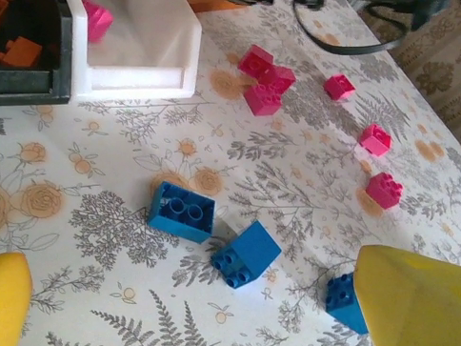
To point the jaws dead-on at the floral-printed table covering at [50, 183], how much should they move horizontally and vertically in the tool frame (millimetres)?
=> Left: 103 millimetres and down: 83 millimetres.
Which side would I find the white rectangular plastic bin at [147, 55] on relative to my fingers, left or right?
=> Left.
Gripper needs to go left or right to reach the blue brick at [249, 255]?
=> Right.
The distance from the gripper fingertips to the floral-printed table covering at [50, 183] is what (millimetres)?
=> 209 millimetres.
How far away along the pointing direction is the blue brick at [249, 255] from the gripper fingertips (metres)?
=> 0.142 metres.
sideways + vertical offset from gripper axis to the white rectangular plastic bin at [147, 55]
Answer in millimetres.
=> Left: 44 millimetres and down: 29 millimetres.
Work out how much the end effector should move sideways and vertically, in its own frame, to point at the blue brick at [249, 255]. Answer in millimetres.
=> Right: 46 millimetres and down: 135 millimetres.
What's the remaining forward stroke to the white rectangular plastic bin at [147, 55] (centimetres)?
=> 32.7 centimetres.
